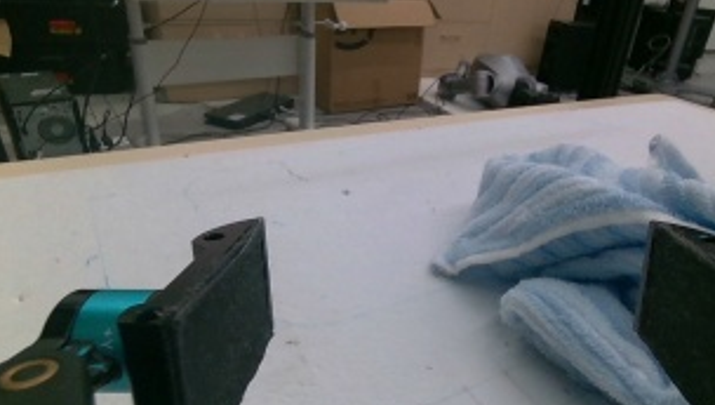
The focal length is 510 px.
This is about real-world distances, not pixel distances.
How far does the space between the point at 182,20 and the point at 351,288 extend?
6.497 feet

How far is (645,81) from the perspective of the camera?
9.930 feet

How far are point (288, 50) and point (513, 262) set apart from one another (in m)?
1.93

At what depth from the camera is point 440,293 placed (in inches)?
9.72

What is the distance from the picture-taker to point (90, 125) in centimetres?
206.3

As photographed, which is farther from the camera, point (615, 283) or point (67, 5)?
point (67, 5)

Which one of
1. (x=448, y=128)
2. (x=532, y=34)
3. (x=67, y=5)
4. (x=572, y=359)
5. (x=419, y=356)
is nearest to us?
(x=572, y=359)

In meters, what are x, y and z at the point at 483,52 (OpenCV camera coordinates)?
(0.745, -0.876, 2.983)

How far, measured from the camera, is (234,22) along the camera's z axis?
2.04 metres

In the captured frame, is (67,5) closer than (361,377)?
No

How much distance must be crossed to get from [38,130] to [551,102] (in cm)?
201.2

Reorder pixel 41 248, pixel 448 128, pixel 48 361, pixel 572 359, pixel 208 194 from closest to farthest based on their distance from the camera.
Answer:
pixel 48 361 → pixel 572 359 → pixel 41 248 → pixel 208 194 → pixel 448 128

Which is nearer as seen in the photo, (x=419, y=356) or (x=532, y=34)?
(x=419, y=356)

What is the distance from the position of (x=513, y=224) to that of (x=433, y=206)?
0.10 meters

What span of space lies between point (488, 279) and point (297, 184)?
0.15 meters

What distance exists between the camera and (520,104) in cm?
248.5

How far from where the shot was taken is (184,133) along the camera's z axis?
2164 mm

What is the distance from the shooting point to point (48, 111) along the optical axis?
58.23 inches

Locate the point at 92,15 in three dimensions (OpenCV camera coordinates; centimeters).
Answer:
(-103.4, -73.4, 214.3)

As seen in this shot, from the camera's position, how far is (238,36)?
6.767 ft

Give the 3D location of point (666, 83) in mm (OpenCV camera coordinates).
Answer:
(1931, -744, 3041)

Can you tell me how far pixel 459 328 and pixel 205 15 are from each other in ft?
6.61

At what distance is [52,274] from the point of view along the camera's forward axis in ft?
0.82
